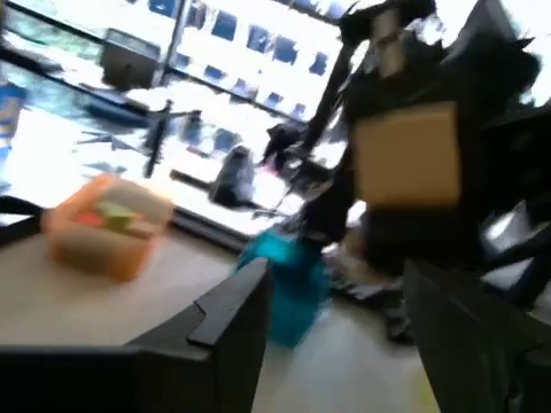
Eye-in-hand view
Please tell me whether the tan cube at (408,155) or point (435,298) is farther from the camera. Farther: the tan cube at (408,155)
Please tell me whether point (227,87) or point (435,71) is farther from the camera. Farther: point (227,87)
Please tell me whether point (0,113) or point (273,16) is farther from the camera. Farther: point (273,16)
Please tell me whether point (16,92) or point (231,110) is farther from the camera. Farther: point (231,110)
